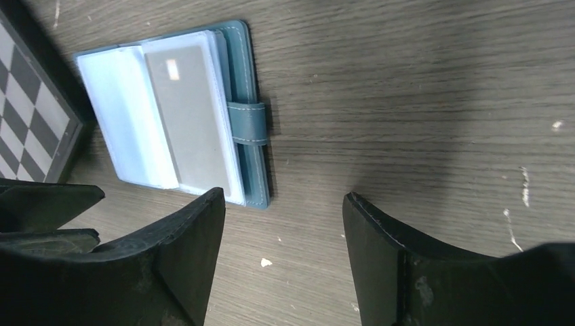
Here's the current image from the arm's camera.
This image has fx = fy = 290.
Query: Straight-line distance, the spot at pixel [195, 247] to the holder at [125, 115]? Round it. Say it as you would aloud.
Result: six inches
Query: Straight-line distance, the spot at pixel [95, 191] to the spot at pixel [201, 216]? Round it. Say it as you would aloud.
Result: eight inches
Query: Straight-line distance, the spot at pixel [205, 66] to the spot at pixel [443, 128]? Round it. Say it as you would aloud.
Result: five inches
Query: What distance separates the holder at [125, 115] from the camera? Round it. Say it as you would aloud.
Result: eight inches
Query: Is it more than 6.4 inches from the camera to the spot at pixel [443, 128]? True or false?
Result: false
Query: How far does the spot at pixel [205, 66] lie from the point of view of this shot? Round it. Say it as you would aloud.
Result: six inches
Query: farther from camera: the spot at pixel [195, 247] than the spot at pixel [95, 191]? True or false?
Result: false
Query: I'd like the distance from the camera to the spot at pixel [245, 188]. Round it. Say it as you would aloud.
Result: seven inches
